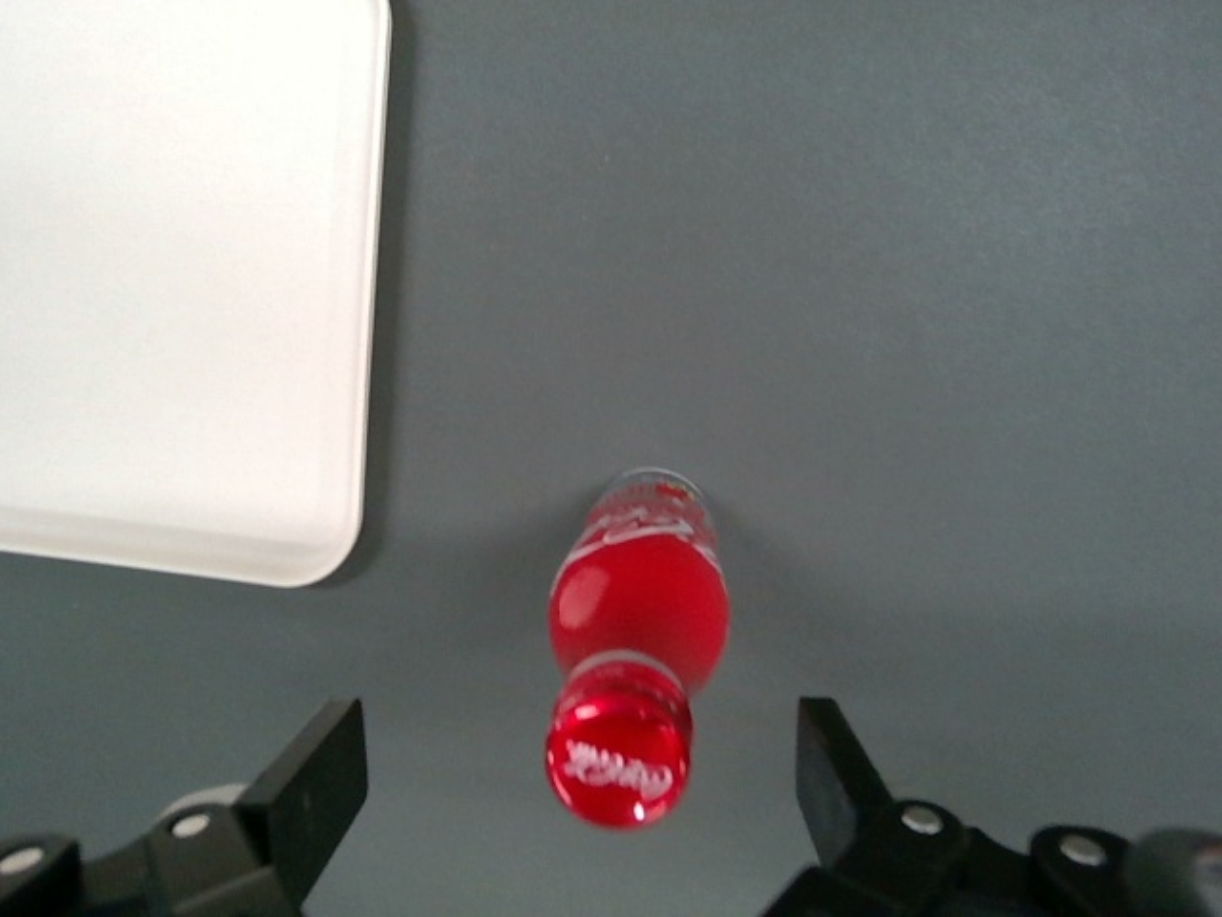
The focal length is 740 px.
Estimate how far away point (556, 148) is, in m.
0.30
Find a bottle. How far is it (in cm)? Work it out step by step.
Location: (638, 612)
Edges: (553, 645), (723, 650)
Size in pixels = sqrt((723 - 553)^2 + (650 - 645)^2) = 170 px
Real size: about 4.6 cm
Distance from the camera = focal length * real size / size in pixels = 740 * 4.6 / 170 = 20.0 cm
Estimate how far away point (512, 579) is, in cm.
32.5
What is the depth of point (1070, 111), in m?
0.29
